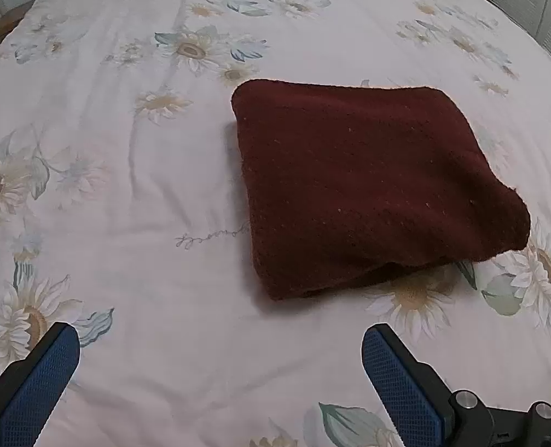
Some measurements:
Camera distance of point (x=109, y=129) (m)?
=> 0.389
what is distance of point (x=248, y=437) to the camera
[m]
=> 0.226
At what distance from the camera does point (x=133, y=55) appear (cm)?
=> 50.0
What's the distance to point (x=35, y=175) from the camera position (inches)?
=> 13.6
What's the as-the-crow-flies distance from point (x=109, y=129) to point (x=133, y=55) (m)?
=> 0.209
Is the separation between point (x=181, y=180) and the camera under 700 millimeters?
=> yes
